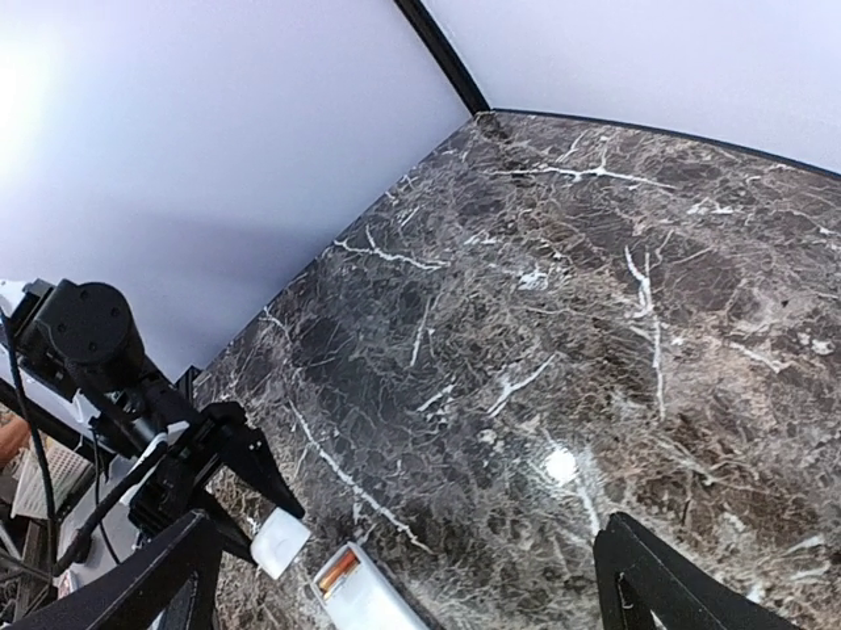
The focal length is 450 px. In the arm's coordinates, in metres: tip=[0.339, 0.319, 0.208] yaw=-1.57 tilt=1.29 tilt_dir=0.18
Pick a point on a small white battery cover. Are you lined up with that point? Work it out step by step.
Small white battery cover: pixel (281, 537)
Where the gripper would land if lowered straight down: (587, 609)
Offset right in the image ≈ -0.189 m
Offset up in the image ≈ 0.064 m
Image right, in the arm's axes = (cos(yaw), sin(yaw)) = (cos(-1.57), sin(-1.57)) = (0.001, -1.000)
Image up, in the arm's axes = (-sin(yaw), cos(yaw)) = (1.000, 0.001)
Move = offset right × image right + offset up × image up = -0.189 × (0.001, -1.000) + 0.064 × (1.000, 0.001) = (0.064, 0.189) m
Target = tip + move = (0.339, 0.319) + (0.064, 0.189) = (0.403, 0.508) m
Distance to move = √(0.064² + 0.189²) = 0.200 m
Lined up (within 0.02 m)? 0.200 ≥ 0.02, so no
